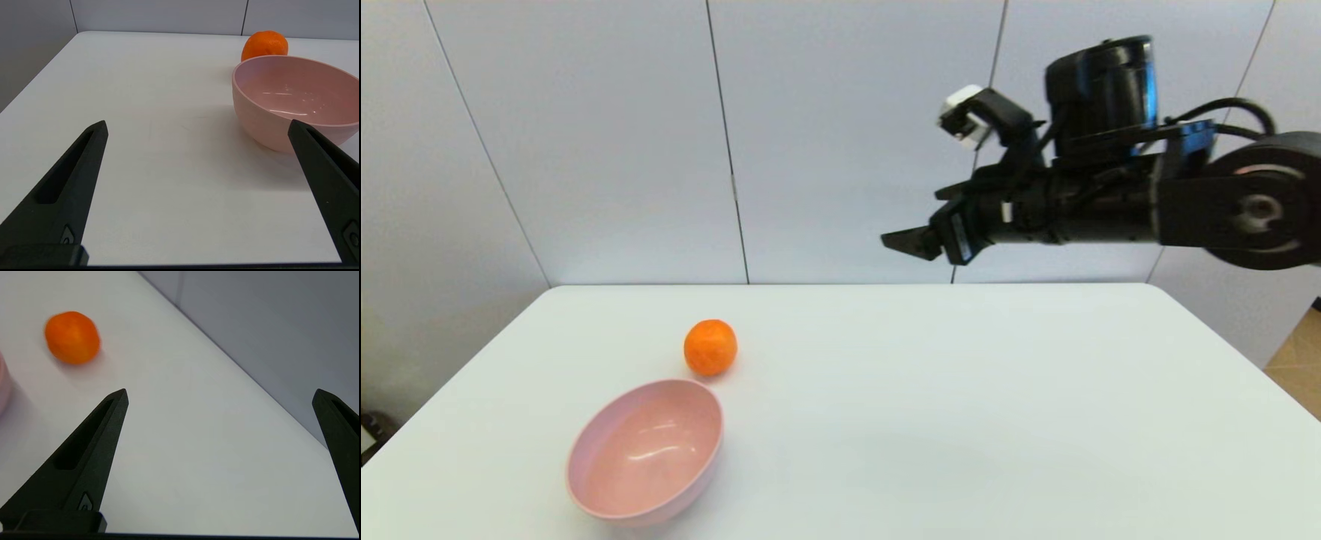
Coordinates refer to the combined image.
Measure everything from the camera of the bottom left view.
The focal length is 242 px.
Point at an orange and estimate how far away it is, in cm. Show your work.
Position in the image: (73, 337)
Endpoints: (63, 312), (81, 364)
Size in pixels = √((81 − 63)² + (364 − 312)²) = 55 px
Actual size ≈ 7.8 cm
Depth = focal length × actual size / size in pixels = 242 × 7.8 / 55 = 34.3 cm
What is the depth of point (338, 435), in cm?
10.3
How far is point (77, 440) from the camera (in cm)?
9.1
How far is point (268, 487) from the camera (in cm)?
36.5
